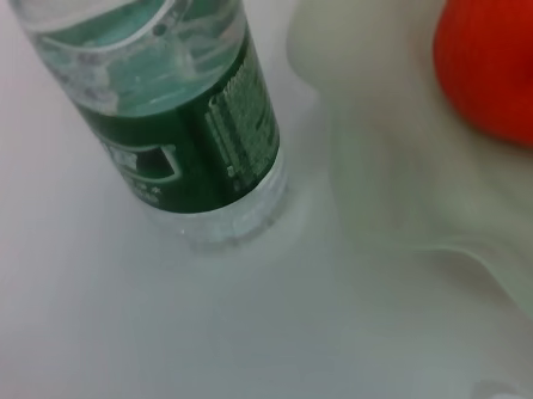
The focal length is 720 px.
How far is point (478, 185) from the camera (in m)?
0.276
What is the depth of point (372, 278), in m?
0.266
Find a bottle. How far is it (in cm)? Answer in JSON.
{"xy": [161, 74], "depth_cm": 19.8}
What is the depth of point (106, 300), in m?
0.274
